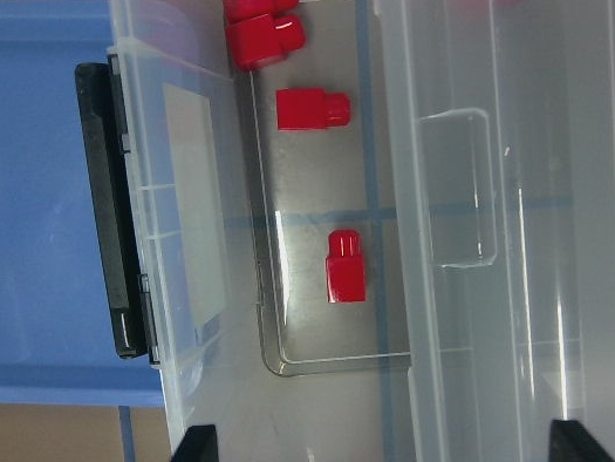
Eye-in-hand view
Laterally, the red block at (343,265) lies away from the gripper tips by 10 mm left.
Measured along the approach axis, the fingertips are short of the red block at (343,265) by 276 mm.
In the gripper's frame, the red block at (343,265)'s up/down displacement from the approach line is 5 mm up.
